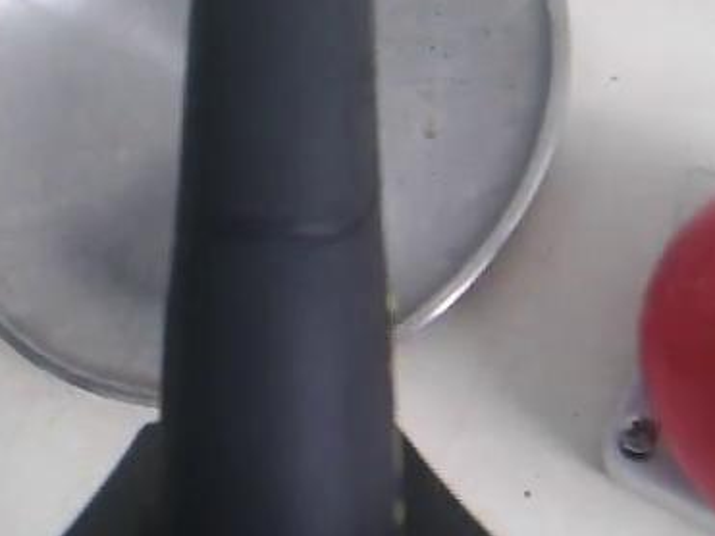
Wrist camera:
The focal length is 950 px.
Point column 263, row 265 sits 8.3 centimetres from the camera.
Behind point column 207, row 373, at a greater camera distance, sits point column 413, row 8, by 21.3 centimetres.
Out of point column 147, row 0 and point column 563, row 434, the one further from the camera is point column 147, row 0.
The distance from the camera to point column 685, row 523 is 23.8 centimetres.
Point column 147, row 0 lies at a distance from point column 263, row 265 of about 25.4 centimetres.
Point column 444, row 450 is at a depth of 25.1 centimetres.
